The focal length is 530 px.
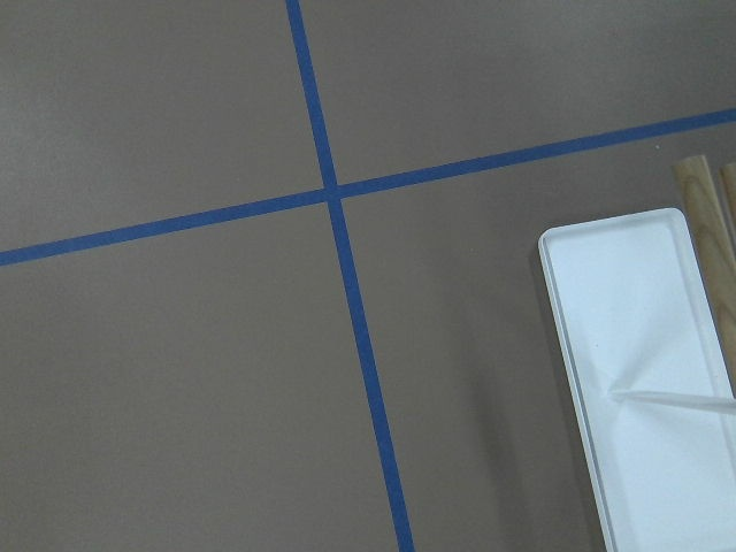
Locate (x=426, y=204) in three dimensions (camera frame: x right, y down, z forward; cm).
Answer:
(4.2, -5.4, 38.8)

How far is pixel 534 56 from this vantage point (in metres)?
0.407

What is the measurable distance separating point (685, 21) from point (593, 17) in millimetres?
73

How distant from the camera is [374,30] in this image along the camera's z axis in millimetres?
408

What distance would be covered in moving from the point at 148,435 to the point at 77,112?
0.241 m

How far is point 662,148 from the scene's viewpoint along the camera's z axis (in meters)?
0.397

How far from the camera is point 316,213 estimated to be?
0.386m

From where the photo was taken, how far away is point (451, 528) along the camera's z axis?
35.5cm

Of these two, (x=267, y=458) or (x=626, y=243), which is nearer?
(x=267, y=458)

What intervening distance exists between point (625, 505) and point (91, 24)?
0.517 meters

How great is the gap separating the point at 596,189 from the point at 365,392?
0.733ft

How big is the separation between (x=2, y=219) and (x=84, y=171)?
0.217 feet

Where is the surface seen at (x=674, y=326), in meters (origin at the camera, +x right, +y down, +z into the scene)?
(0.215, 0.033, 0.375)

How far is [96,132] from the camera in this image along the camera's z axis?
15.44 inches

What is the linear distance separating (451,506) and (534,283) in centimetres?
16.3

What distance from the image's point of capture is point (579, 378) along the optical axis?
0.369 metres

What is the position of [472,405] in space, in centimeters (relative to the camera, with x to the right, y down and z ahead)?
(7.1, 8.7, 36.7)

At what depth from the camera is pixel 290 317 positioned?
0.374m

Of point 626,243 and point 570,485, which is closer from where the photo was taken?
point 570,485

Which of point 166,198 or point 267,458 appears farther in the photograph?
point 166,198

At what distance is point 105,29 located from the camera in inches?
15.93
